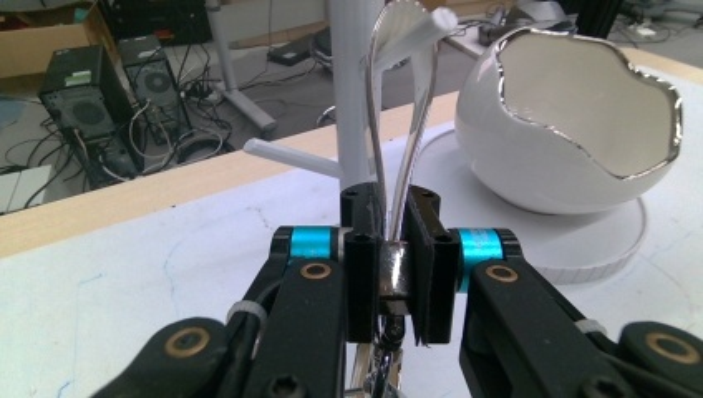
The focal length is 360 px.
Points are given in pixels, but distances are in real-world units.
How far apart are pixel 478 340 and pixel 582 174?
0.162 metres

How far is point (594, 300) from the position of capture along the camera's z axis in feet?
0.709

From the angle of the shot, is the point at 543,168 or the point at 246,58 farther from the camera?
the point at 246,58

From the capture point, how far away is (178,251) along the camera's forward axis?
0.808 ft

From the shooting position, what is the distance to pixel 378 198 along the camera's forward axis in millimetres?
121

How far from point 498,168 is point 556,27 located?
2.287 metres

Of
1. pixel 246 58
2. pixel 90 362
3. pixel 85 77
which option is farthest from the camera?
pixel 246 58

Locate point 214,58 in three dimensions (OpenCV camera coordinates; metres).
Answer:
(-0.825, -0.845, 2.158)

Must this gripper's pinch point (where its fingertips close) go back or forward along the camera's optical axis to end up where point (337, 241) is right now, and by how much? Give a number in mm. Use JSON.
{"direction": "back", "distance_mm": 28}

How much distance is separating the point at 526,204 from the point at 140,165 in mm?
1476

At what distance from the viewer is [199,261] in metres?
0.240

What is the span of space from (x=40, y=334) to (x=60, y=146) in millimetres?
1689

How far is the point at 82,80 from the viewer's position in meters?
1.128

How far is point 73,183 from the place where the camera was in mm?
1304

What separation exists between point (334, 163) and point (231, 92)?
1.711 metres

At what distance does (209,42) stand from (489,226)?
2612 millimetres

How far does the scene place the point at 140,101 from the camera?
136.8 centimetres

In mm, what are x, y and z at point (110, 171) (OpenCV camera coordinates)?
(-884, -101, 1309)

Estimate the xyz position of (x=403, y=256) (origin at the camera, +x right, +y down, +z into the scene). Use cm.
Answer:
(1.4, 1.5, 9.5)

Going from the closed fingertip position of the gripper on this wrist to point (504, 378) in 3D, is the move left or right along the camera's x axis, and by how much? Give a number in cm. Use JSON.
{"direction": "right", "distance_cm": 2.0}

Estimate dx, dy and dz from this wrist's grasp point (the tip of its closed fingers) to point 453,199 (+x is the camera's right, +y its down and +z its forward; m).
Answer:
(0.065, -0.007, 0.150)

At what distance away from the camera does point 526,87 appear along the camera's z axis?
0.871ft

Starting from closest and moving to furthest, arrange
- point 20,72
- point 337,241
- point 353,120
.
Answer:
1. point 337,241
2. point 353,120
3. point 20,72

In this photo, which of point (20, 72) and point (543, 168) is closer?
point (543, 168)

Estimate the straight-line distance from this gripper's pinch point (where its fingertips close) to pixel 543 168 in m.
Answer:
0.134

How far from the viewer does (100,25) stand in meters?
1.964

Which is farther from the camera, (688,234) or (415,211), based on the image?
(688,234)
